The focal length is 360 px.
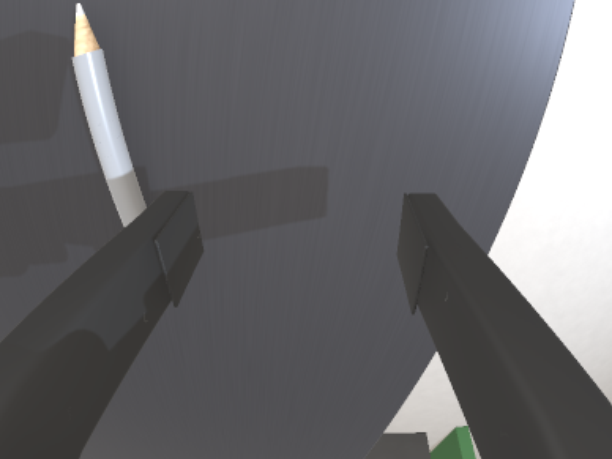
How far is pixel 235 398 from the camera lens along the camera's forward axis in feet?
0.797

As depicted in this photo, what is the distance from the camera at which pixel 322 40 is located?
11.2 cm

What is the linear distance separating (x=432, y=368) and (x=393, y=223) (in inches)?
55.36

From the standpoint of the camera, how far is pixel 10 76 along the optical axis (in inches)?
4.81

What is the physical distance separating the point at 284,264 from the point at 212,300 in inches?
1.90

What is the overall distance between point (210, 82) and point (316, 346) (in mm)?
148

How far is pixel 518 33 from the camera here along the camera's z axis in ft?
0.339

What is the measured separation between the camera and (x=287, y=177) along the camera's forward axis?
143mm

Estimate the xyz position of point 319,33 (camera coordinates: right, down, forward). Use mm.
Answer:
(4, -66, 111)

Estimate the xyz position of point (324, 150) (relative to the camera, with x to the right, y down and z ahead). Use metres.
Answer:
(0.007, -0.030, 0.136)

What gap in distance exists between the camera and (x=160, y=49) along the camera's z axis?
0.382ft

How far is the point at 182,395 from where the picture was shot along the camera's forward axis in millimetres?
249

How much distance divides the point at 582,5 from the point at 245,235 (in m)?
0.986

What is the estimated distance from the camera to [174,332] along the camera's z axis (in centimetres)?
20.4

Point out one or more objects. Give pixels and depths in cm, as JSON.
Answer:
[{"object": "marker", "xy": [104, 120], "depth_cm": 12.2}]
